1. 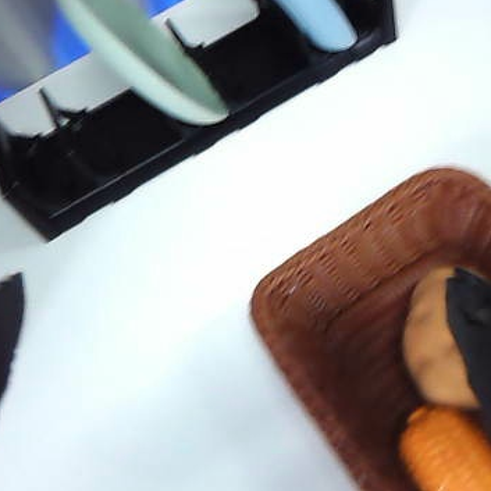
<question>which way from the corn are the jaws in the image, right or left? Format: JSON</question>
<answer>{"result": "left"}</answer>
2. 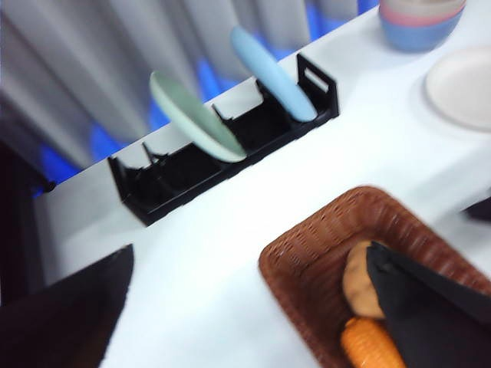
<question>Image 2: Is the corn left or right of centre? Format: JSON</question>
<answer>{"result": "right"}</answer>
